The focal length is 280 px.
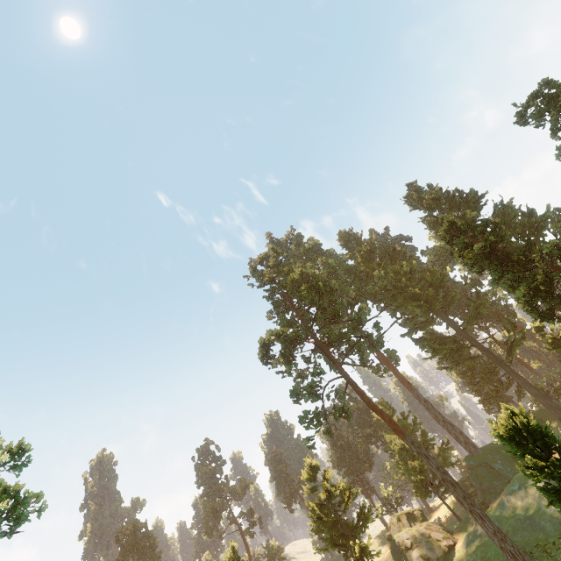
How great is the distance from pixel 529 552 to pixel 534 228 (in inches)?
1509

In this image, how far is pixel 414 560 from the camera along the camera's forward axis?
30.8 meters

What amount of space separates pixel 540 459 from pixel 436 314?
140ft

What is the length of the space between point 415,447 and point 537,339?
40572 millimetres

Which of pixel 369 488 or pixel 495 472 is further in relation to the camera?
pixel 369 488

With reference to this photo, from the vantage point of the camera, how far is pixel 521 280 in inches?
1030

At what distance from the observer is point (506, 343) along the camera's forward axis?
135ft

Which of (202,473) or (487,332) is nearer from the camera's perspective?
(487,332)

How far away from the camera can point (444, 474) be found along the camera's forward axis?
90.1ft

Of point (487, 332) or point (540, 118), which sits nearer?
point (540, 118)

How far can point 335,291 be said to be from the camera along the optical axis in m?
44.7

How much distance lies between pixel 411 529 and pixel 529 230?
42.6 metres

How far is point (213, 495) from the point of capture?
64312 millimetres

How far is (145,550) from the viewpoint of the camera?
55.7 meters

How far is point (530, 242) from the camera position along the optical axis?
24.0 metres

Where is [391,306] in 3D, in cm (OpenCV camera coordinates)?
(2180, 508, 5516)

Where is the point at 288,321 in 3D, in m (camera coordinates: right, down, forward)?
(1.30, 6.37, 43.84)

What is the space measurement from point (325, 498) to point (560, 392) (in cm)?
4099

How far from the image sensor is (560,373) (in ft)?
178

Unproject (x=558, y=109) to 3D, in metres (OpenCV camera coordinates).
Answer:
(23.77, -14.63, 23.95)

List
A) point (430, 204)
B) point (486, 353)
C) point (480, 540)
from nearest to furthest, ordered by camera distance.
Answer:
point (480, 540) < point (486, 353) < point (430, 204)

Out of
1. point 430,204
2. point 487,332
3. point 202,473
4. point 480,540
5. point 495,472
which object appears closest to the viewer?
point 480,540

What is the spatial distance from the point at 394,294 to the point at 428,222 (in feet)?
47.0
